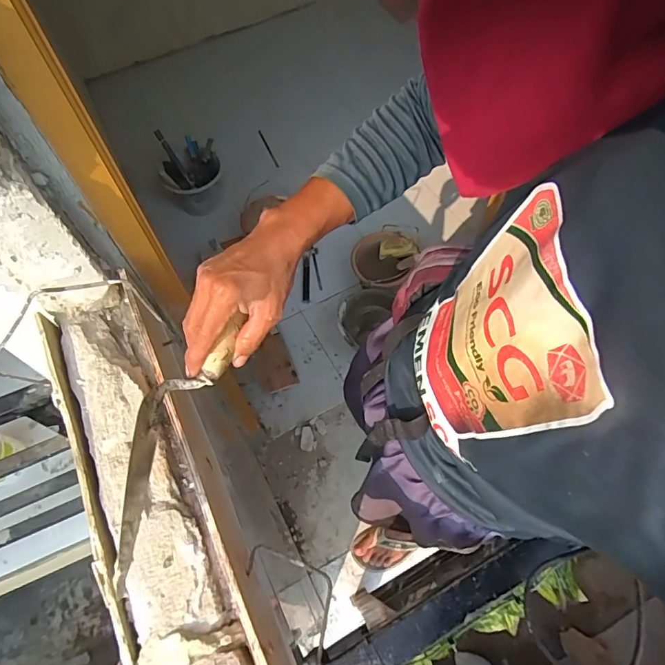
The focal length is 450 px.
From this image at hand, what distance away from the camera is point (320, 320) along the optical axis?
67.57 inches

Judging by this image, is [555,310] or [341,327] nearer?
[555,310]

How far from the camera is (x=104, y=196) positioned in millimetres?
514

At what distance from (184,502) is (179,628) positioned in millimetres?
109

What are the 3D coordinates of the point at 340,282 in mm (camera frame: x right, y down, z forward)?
(25, -205, 1793)

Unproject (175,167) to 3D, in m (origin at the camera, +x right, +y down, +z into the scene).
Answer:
(-0.740, -0.777, 2.019)

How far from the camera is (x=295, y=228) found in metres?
0.43

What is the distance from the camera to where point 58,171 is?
1.491 feet

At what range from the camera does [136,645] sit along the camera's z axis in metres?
0.39

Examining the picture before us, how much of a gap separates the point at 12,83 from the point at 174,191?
163.6cm

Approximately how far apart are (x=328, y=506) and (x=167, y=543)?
3.421 feet

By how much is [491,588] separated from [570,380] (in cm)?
38.0

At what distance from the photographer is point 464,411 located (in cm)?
36.9

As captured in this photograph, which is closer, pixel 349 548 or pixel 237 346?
pixel 237 346

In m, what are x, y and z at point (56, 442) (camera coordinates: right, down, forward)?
(-0.651, 0.258, 1.017)

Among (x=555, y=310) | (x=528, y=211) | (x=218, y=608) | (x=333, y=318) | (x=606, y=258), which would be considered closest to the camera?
(x=606, y=258)

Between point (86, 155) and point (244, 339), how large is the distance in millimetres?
272

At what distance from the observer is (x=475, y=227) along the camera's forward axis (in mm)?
1901

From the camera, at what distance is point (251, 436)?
1497 millimetres

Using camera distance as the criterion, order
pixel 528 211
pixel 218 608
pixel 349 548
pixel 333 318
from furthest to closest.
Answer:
pixel 333 318 → pixel 349 548 → pixel 218 608 → pixel 528 211

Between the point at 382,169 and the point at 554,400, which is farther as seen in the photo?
the point at 382,169

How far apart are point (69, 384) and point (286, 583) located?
1.03 m

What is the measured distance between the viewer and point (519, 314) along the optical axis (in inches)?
10.75
